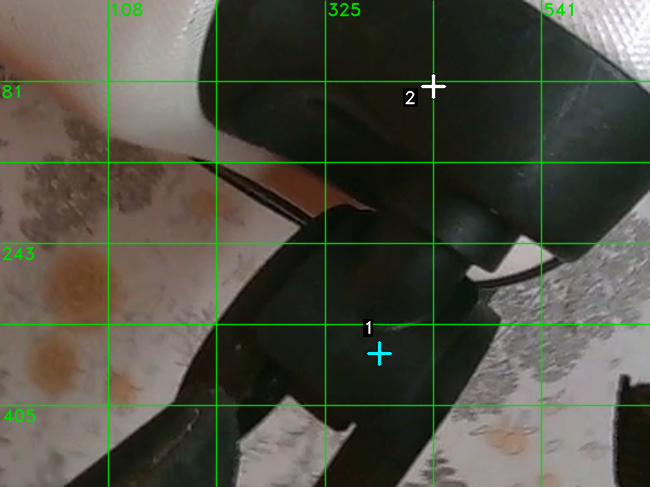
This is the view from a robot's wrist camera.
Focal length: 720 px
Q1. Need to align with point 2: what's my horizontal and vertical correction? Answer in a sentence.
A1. Slide 0.1 centimetres to the right and 3.7 centimetres up.

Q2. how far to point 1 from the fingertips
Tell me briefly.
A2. Approximately 2.6 centimetres.

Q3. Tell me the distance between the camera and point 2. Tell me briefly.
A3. Somewhere near 10.4 centimetres.

